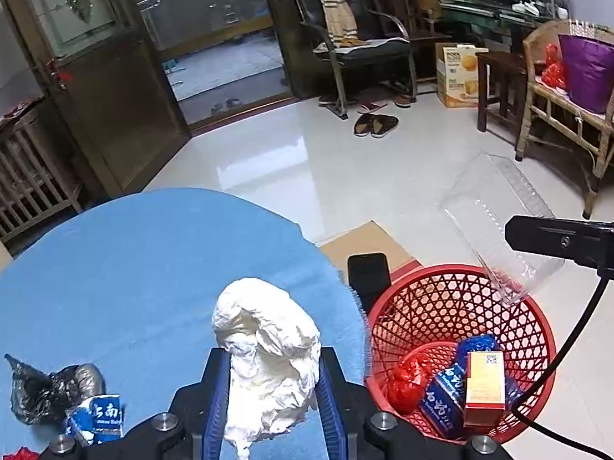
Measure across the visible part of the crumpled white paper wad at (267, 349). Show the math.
Physical size ≈ 5.8 cm
Edges: (260, 278), (277, 435)
Apparent size = √((277 − 260)² + (435 − 278)²) = 158 px
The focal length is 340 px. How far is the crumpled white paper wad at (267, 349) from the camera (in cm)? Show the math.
Depth = focal length × physical size ÷ apparent size = 340 × 5.8 ÷ 158 = 12.5 cm
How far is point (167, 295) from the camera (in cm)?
45.0
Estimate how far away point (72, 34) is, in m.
1.343
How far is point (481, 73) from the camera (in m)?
1.330
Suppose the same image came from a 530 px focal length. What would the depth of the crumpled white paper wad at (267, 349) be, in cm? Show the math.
Depth = focal length × physical size ÷ apparent size = 530 × 5.8 ÷ 158 = 19.5 cm
